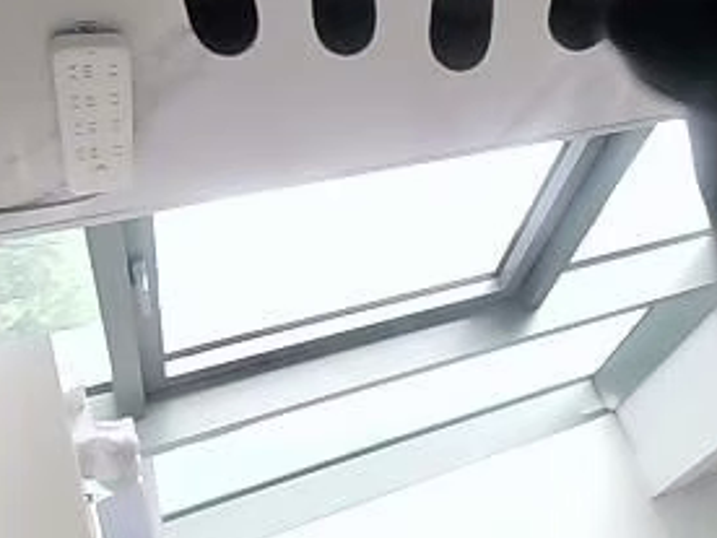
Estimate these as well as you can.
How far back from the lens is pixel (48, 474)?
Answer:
I'd estimate 39.4in.
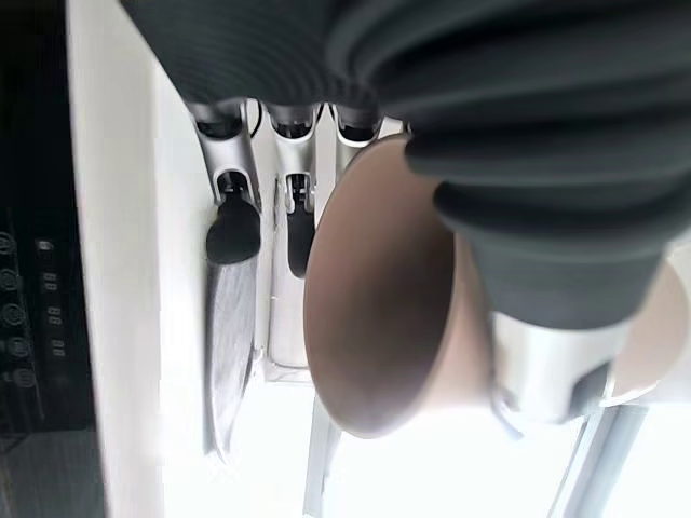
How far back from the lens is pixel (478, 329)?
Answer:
I'd estimate 2.7in.
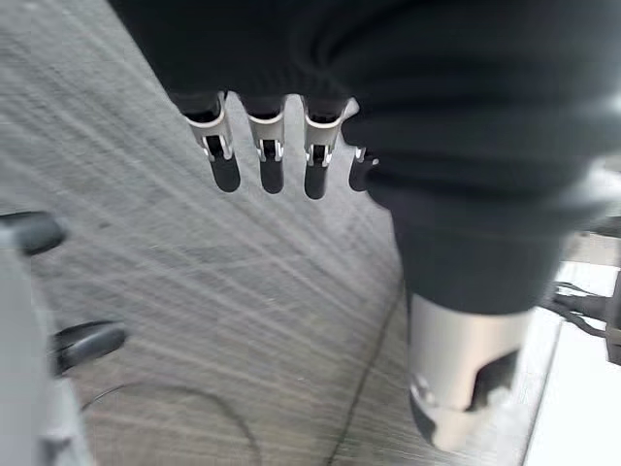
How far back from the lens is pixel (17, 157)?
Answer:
I'd estimate 19.3in.
